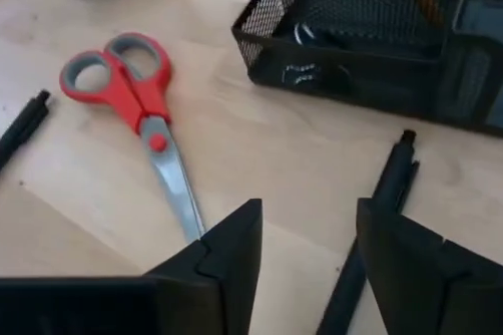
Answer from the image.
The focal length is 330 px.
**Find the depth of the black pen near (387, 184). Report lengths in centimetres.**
From the lens, the black pen near (387, 184) is about 14.3 cm away.

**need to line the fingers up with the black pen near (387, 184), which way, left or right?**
With respect to the fingers, the black pen near (387, 184) is located on the right.

